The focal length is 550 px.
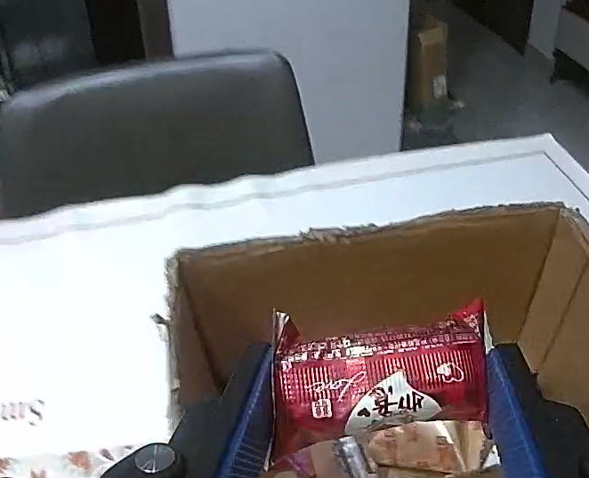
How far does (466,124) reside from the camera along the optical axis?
2068 millimetres

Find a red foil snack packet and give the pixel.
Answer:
(378,378)

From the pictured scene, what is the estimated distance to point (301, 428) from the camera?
111 mm

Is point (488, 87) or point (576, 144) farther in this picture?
point (488, 87)

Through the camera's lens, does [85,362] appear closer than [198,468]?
No

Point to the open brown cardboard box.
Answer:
(388,325)

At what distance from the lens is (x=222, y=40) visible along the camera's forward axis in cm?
125.8

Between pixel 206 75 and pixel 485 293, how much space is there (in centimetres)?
40.9

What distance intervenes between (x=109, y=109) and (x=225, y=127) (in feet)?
0.45

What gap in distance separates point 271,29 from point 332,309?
108.8 centimetres

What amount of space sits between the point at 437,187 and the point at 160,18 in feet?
2.97

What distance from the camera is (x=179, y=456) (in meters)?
0.08

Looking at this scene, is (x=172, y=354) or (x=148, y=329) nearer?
(x=172, y=354)

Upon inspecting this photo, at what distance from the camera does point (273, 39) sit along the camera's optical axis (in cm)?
127.8

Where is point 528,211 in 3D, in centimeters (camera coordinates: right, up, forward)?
(13.5, 1.5, 29.6)

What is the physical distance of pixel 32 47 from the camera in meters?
1.26

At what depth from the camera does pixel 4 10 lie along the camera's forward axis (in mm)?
1170

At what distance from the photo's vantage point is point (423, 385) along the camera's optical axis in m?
0.11

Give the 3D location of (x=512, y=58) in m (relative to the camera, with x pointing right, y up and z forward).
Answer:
(1.108, 0.944, 2.565)
